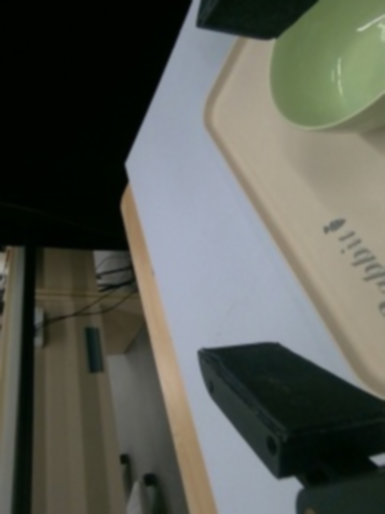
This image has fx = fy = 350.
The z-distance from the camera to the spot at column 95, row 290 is 162.8 cm.
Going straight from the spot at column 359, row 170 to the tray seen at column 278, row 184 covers 8.3 cm.
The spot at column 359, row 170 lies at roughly 25.0 cm from the camera.
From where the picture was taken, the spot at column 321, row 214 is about 27.7 cm away.
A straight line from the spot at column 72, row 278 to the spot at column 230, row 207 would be 135.7 cm long.
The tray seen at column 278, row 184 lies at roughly 32.1 cm from the camera.
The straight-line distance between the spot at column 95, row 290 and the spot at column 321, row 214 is 147.1 cm.
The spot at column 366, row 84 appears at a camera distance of 24.8 cm.
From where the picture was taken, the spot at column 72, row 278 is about 160.0 cm away.
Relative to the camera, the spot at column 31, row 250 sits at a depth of 130.9 cm.
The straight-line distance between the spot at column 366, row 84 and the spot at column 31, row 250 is 129.5 cm.
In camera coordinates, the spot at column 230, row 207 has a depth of 38.5 cm.
